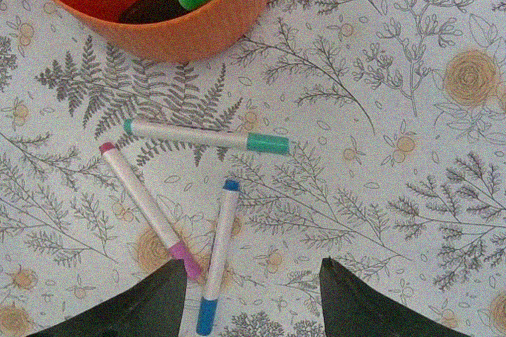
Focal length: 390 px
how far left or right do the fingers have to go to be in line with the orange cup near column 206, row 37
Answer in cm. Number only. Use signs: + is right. -2.8
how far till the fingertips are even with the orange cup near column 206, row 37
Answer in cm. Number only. 14.6
